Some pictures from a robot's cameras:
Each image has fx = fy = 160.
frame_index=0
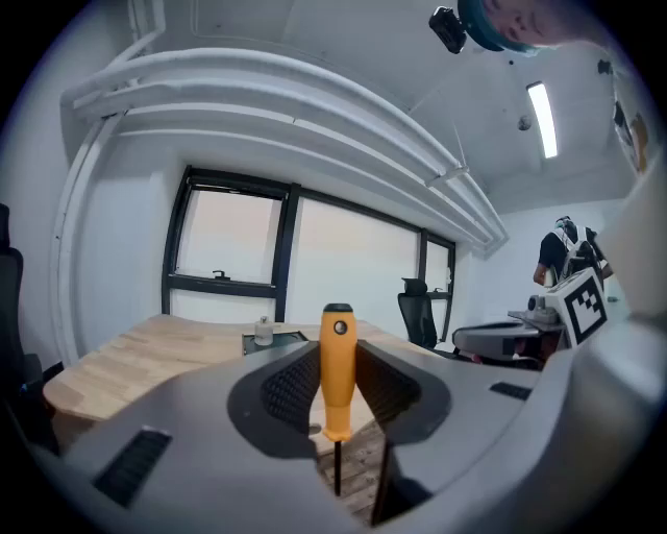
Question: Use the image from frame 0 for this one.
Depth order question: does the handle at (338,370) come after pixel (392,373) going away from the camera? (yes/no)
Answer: yes

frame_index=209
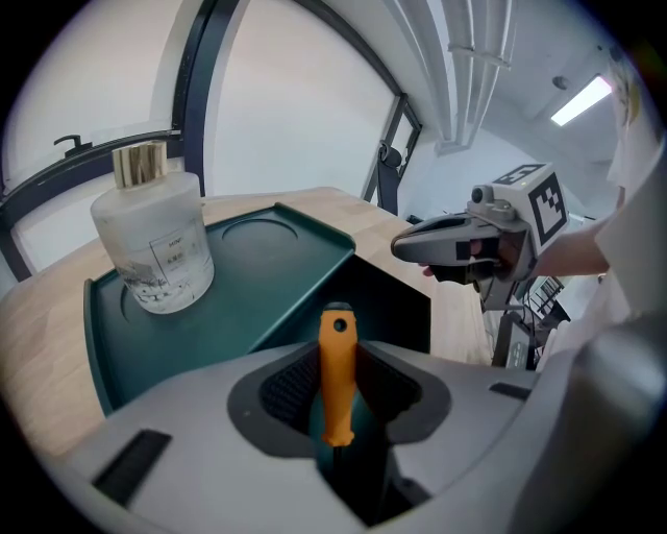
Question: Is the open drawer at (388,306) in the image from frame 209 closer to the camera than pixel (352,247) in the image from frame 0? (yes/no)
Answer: yes

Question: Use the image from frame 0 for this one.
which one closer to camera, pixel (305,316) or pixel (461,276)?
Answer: pixel (305,316)

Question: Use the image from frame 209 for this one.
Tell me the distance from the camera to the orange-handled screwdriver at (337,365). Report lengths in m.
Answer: approximately 0.10 meters

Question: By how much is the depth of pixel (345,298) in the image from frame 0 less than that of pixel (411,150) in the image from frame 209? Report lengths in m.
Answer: 0.38 meters

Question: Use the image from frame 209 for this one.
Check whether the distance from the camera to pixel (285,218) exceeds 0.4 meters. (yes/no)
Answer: no

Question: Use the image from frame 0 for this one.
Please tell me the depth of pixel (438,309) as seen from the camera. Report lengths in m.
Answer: approximately 2.02 meters

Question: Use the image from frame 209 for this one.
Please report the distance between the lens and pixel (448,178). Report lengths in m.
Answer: approximately 1.98 meters

